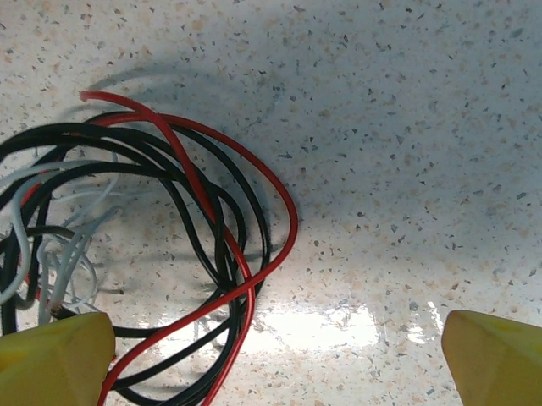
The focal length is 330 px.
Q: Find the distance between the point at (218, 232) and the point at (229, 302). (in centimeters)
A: Around 3.1 cm
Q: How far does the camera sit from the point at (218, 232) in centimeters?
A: Around 12.6 cm
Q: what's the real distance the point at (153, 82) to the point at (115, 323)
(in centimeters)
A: Around 11.0 cm
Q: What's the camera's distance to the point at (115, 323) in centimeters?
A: Around 15.3 cm
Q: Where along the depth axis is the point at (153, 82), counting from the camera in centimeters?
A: Around 13.6 cm
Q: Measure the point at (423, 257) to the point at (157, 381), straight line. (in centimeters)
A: Around 13.2 cm
